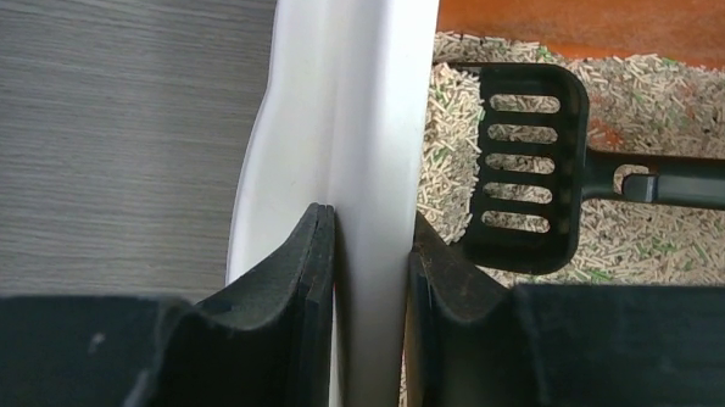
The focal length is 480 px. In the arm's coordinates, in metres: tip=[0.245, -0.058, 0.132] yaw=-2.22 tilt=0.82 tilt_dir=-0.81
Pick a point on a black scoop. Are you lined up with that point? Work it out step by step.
Black scoop: at (531, 166)
Where the gripper would land if it went straight down: (367, 216)
Offset right in the picture ≈ 0.102 m
Offset up in the picture ≈ 0.006 m
Picture right, in the arm's axes = (cos(yaw), sin(yaw)) = (cos(-2.22), sin(-2.22)) = (-0.605, -0.797)
Picture up, in the arm's axes = (-sin(yaw), cos(yaw)) = (0.797, -0.605)
Move = offset right × picture right + offset up × picture up = 0.102 × (-0.605, -0.797) + 0.006 × (0.797, -0.605) = (-0.057, -0.085) m
Goal = tip + move = (0.245, -0.058) + (-0.057, -0.085) = (0.188, -0.143) m
Length of the move = √((-0.057)² + (-0.085)²) = 0.102 m
Lined up (within 0.02 m)? 0.102 ≥ 0.02, so no
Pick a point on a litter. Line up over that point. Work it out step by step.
Litter: at (670, 105)
Where the gripper would land if it went straight down: (367, 216)
Offset right in the picture ≈ 0.200 m
Offset up in the picture ≈ 0.039 m
Picture right, in the arm's axes = (cos(yaw), sin(yaw)) = (cos(-2.22), sin(-2.22)) = (-0.605, -0.797)
Picture up, in the arm's axes = (-sin(yaw), cos(yaw)) = (0.797, -0.605)
Move = offset right × picture right + offset up × picture up = 0.200 × (-0.605, -0.797) + 0.039 × (0.797, -0.605) = (-0.090, -0.183) m
Goal = tip + move = (0.245, -0.058) + (-0.090, -0.183) = (0.155, -0.241) m
Length of the move = √((-0.090)² + (-0.183)²) = 0.204 m
Lined up before moving (within 0.02 m)? 0.204 ≥ 0.02, so no
